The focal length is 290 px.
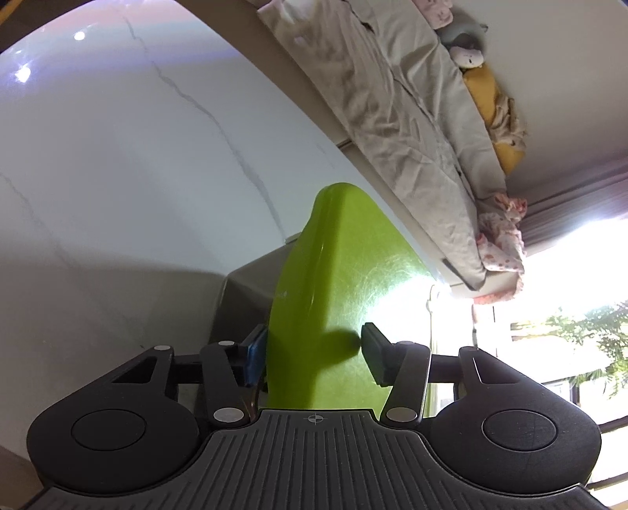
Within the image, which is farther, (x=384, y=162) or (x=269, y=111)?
(x=384, y=162)

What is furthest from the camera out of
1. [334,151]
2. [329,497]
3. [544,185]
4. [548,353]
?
[548,353]

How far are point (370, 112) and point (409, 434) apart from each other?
0.942 m

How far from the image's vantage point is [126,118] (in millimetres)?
225

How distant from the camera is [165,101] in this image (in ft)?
0.868

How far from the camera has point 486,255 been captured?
4.447 feet

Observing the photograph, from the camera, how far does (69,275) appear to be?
0.544 ft

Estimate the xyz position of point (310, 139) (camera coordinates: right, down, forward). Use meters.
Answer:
(-0.007, -0.203, 0.468)

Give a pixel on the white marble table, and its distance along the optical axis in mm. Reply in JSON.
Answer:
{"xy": [118, 165], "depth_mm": 215}

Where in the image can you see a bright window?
[569,275]

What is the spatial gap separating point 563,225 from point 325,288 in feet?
6.857

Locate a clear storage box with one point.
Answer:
(251,283)

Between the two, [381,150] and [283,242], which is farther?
[381,150]

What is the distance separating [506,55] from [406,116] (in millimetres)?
976

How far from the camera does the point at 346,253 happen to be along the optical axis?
156 mm

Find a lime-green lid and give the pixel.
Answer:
(338,298)

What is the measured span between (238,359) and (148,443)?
0.177 feet

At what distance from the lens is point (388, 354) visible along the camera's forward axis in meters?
0.104

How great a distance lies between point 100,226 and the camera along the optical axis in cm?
19.4

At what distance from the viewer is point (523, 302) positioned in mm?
2334

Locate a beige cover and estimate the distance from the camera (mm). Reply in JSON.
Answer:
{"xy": [393, 102], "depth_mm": 900}

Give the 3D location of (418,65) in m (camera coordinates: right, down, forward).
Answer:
(0.503, -0.940, 1.130)
